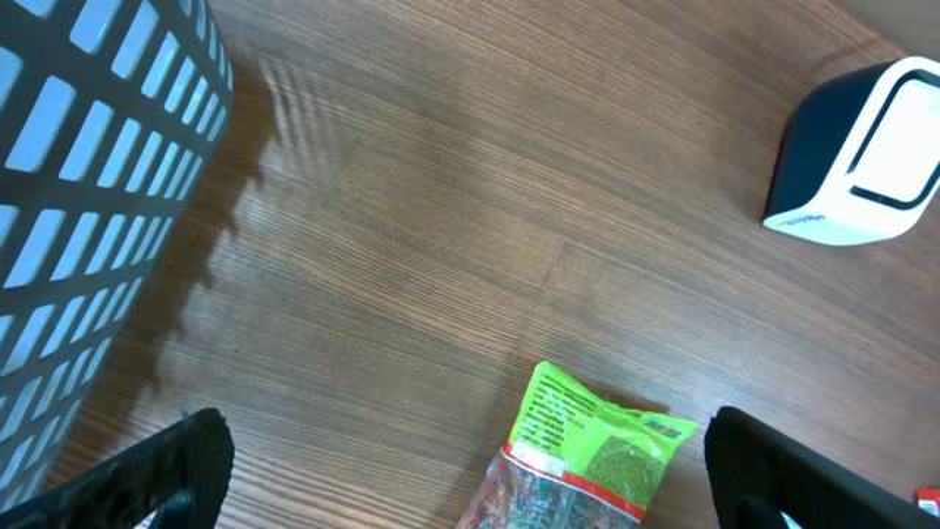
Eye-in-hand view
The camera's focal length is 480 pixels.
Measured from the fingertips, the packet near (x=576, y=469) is 10.9 in away.
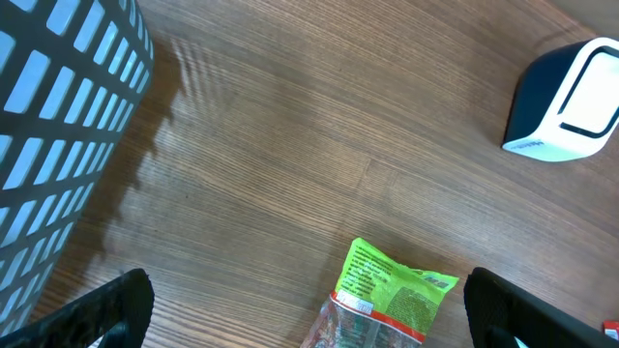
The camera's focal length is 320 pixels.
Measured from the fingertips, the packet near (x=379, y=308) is 10.9 in away.
